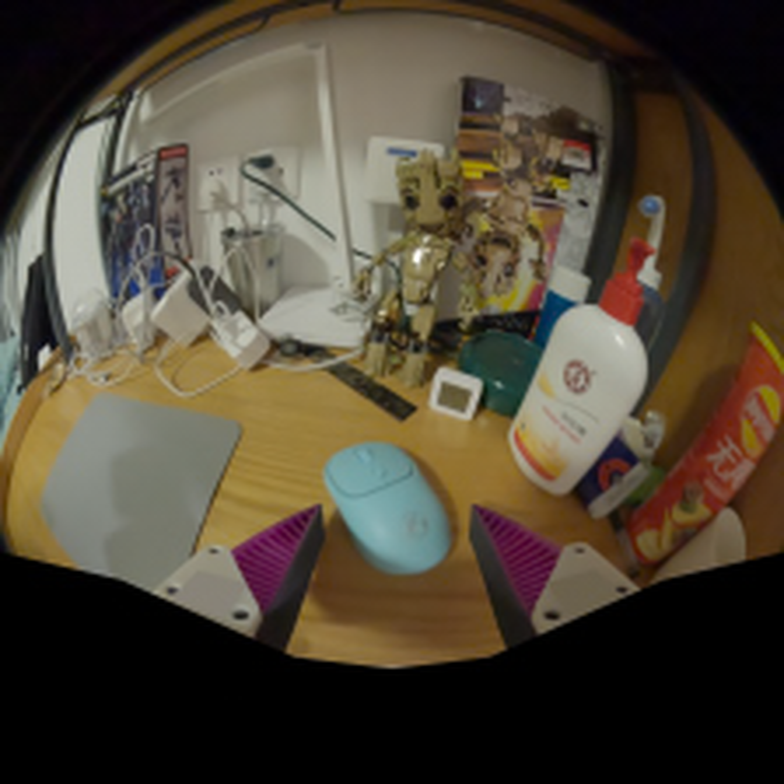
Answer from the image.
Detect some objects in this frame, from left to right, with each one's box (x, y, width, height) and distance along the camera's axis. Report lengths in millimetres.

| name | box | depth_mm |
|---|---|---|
| white power adapter | [150, 273, 60, 73] | 307 |
| white power adapter | [214, 312, 56, 56] | 301 |
| blue computer mouse | [326, 441, 126, 133] | 181 |
| black ruler | [326, 364, 90, 56] | 307 |
| small white digital thermometer | [430, 368, 53, 52] | 275 |
| dark green bowl | [458, 332, 84, 84] | 300 |
| white lotion pump bottle | [508, 238, 146, 259] | 162 |
| blue bottle | [532, 266, 60, 80] | 286 |

